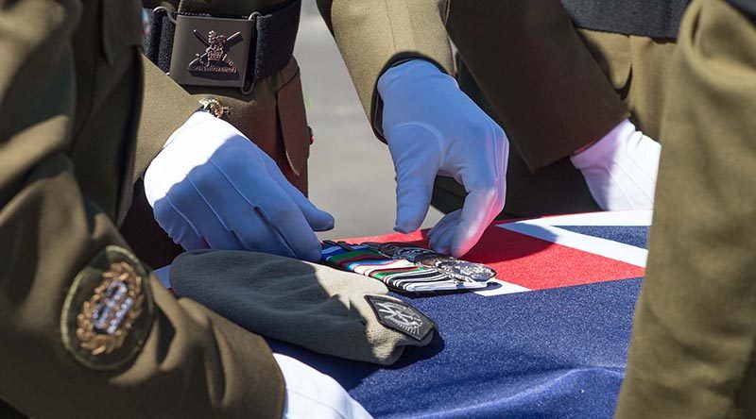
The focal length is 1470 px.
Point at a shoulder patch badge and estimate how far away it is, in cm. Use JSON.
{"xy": [108, 310], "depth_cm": 83.7}
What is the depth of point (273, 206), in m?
1.19
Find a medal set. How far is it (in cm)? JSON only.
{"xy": [407, 267], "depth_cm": 119.6}
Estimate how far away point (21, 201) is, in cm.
80.9
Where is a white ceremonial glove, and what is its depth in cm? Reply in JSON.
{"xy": [442, 150], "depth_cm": 129.5}
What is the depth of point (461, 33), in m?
1.56
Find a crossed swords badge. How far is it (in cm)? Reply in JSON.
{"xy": [214, 53], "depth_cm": 129.5}
